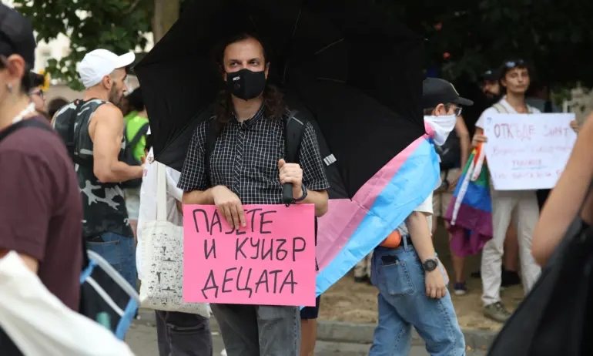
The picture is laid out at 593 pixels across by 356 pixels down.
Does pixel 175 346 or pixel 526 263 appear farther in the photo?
pixel 526 263

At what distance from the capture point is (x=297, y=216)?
4.11 m

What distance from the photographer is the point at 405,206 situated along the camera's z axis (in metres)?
4.81

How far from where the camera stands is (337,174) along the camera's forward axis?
457 centimetres

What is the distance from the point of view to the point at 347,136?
14.9 ft

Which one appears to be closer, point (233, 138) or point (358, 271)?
point (233, 138)

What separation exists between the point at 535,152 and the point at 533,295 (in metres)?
6.00

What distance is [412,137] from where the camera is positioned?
447 cm

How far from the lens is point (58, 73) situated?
11.1 metres

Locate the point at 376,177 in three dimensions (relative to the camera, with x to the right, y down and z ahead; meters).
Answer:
(0.41, 0.00, 4.93)

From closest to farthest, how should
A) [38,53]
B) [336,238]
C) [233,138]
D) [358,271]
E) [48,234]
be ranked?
[48,234] < [233,138] < [336,238] < [358,271] < [38,53]

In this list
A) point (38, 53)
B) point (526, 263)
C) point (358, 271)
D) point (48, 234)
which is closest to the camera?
point (48, 234)

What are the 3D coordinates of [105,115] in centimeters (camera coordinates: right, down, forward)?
(-110, -36, 553)

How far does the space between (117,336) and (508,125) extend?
5969 mm

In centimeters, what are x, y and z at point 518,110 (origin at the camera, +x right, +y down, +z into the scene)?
(191, -58, 827)

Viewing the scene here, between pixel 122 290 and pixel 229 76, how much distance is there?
1.70 meters

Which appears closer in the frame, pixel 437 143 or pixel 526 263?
pixel 437 143

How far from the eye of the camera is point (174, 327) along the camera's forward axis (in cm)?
510

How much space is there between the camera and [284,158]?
13.8ft

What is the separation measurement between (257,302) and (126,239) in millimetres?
1663

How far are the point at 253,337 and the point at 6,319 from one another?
2.14 meters

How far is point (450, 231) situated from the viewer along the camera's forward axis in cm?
868

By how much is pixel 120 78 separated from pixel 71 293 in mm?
3527
